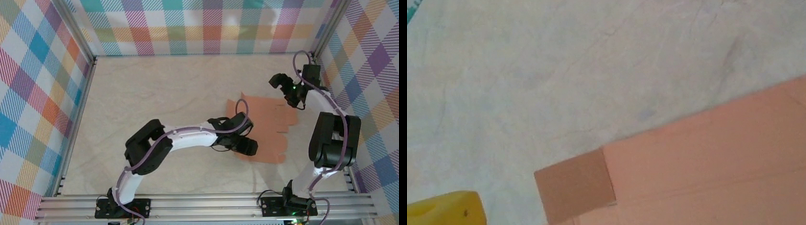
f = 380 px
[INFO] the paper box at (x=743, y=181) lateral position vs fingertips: right: 1.6 inches
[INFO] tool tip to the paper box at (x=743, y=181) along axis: 3.2 inches
